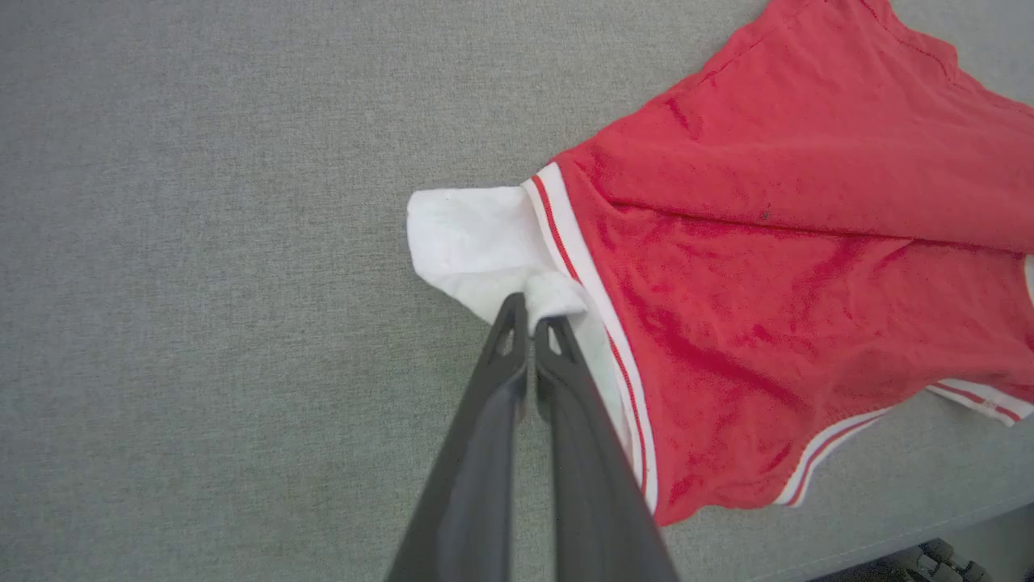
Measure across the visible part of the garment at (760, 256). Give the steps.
True size ≈ 19.9 cm
Endpoints: (670, 89), (855, 433)
Size in pixels = √((855 - 670)² + (433 - 89)²) = 391 px
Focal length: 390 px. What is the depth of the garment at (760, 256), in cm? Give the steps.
Depth = focal length · true size / size in pixels = 390 · 19.9 / 391 = 19.8 cm
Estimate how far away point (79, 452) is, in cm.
15.1
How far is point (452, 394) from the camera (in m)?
0.170
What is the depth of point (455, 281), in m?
0.161
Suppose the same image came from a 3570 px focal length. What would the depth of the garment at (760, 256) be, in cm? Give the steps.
Depth = focal length · true size / size in pixels = 3570 · 19.9 / 391 = 181.7 cm
